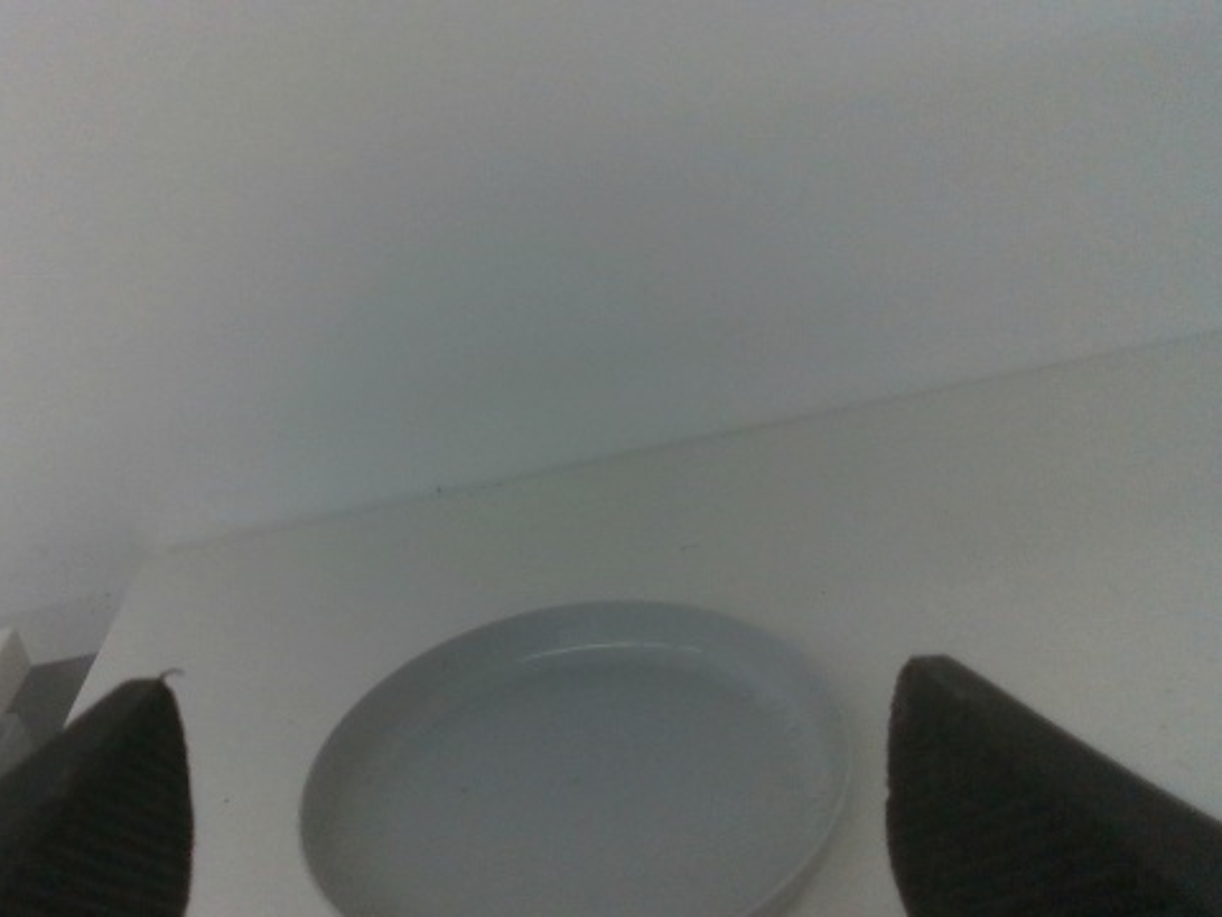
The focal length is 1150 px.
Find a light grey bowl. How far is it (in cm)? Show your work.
Pixel: (589, 765)
Endpoints: (316, 760), (846, 760)
Size in pixels = 846 - 316 = 530 px
Real size ≈ 18.9 cm
Distance = focal length × real size / size in pixels = 1150 × 18.9 / 530 = 41.0 cm
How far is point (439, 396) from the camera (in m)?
0.635
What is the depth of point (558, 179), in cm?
59.2
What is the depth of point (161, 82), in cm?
56.1
